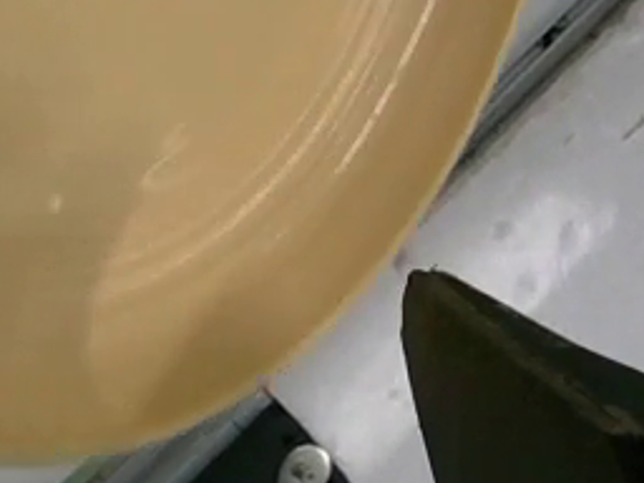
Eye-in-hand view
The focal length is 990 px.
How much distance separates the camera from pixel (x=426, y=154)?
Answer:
20.5 cm
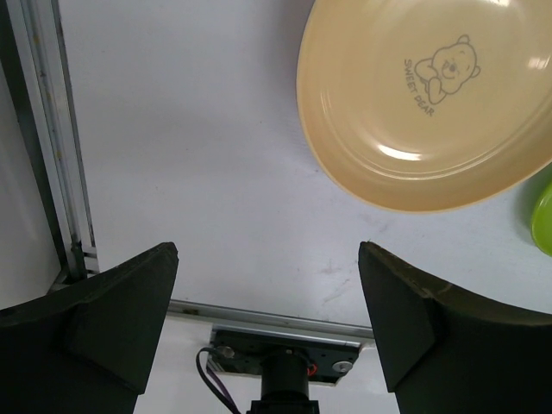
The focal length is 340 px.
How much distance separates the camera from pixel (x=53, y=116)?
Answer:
28.9 cm
